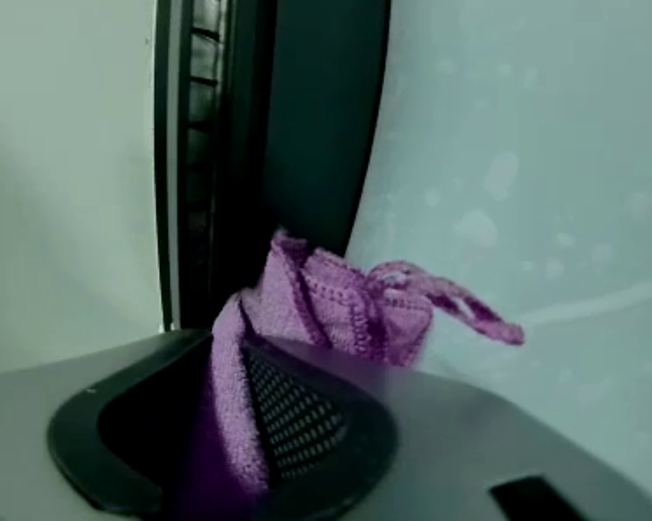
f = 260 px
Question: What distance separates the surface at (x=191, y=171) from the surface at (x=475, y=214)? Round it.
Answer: about 10 centimeters

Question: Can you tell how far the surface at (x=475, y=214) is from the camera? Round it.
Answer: about 9 centimeters

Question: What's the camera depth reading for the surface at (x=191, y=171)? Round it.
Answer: about 9 centimeters

